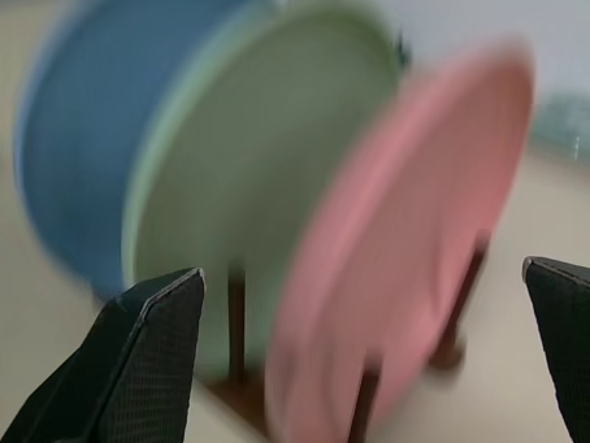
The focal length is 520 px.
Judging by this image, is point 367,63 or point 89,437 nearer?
point 89,437

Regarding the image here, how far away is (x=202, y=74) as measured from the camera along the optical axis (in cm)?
16.6

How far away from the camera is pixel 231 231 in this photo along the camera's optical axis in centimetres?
21.9

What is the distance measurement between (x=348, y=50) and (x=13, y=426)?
0.20 meters

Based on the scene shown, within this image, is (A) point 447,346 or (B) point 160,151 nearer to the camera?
(B) point 160,151

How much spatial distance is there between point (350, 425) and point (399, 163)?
0.13 metres

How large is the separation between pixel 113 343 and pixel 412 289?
0.18 meters

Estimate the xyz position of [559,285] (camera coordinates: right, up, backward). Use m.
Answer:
(0.046, -0.011, -0.086)

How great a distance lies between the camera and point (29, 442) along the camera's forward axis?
5.6cm

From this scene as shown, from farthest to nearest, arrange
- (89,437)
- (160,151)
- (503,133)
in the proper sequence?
(503,133)
(160,151)
(89,437)

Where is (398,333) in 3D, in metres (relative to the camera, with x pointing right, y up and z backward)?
(0.049, -0.053, -0.238)

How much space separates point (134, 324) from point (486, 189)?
0.21m

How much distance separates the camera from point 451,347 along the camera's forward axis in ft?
0.99

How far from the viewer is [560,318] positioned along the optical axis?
0.09 metres

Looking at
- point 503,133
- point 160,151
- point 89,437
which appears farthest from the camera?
point 503,133

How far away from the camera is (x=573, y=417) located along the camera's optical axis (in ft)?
0.26

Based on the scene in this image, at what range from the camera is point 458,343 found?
0.31 metres

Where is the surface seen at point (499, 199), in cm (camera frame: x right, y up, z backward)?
(10.8, 1.2, -26.6)

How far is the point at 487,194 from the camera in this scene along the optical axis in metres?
0.25

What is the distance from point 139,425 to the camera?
0.222ft
